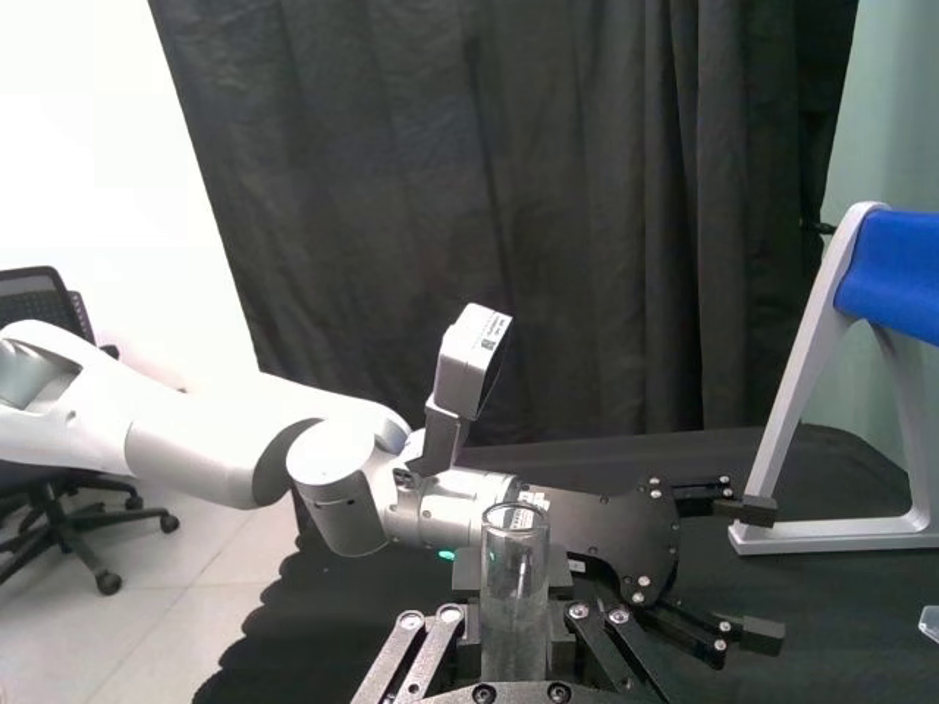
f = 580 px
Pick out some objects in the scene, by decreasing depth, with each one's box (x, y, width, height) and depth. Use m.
- black office chair: [0, 267, 179, 328]; 1.939 m
- black curtain: [150, 0, 707, 441]; 0.997 m

